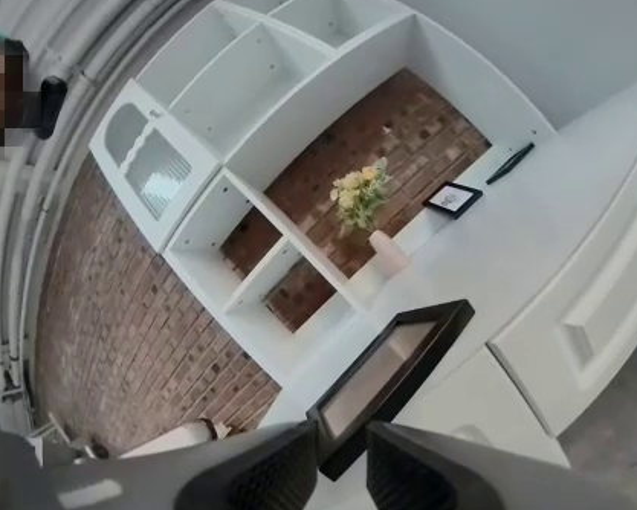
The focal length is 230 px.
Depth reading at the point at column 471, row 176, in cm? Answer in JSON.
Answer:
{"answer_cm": 63.5}
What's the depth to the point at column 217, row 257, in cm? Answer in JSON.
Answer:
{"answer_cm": 79.0}
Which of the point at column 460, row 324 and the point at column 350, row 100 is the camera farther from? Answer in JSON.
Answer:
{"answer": "point at column 350, row 100"}
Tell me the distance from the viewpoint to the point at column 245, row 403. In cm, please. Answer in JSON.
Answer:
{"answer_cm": 85.0}
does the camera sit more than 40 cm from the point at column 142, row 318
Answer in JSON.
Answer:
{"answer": true}
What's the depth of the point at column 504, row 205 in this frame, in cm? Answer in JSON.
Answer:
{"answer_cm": 31.6}
